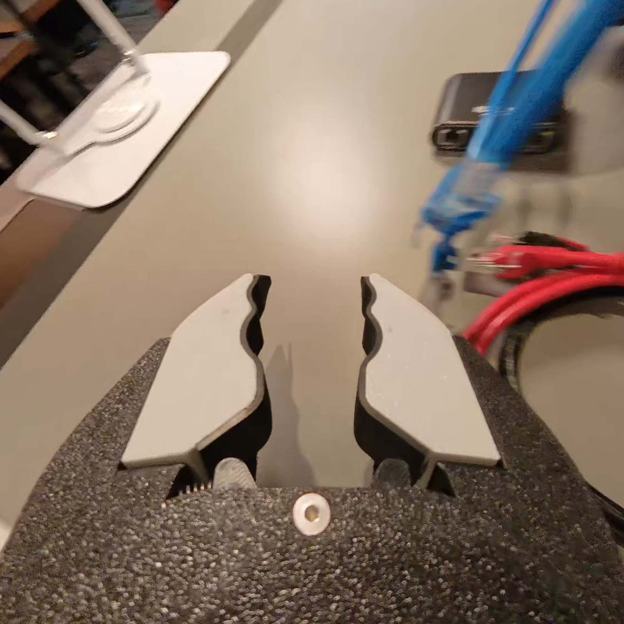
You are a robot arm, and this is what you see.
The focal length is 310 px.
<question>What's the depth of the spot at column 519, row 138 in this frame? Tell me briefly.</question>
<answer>Close to 10.7cm.</answer>
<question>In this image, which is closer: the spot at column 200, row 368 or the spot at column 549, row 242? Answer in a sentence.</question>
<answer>The spot at column 200, row 368 is closest.</answer>
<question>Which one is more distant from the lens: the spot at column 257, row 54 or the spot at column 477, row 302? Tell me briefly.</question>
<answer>Looks like the spot at column 257, row 54.</answer>
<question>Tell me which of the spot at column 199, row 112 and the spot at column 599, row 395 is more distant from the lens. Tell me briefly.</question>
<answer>Probably the spot at column 199, row 112.</answer>
